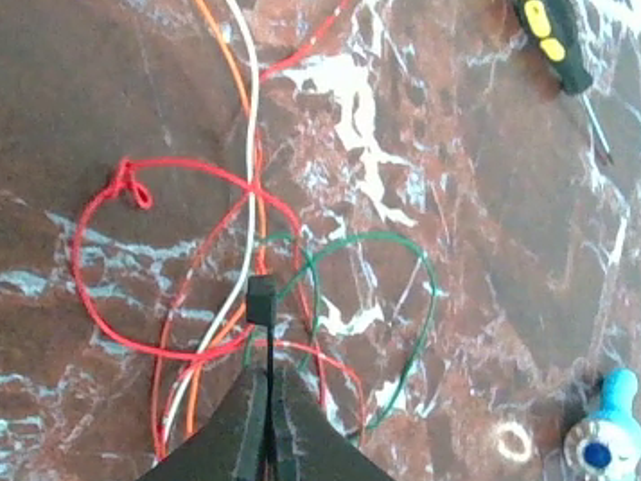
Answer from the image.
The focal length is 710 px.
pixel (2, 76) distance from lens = 18.9 centimetres
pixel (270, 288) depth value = 13.0 centimetres
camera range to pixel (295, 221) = 26.8 centimetres
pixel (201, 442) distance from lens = 9.7 centimetres
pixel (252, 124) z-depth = 24.9 centimetres
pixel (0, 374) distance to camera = 18.2 centimetres
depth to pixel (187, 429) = 22.5 centimetres
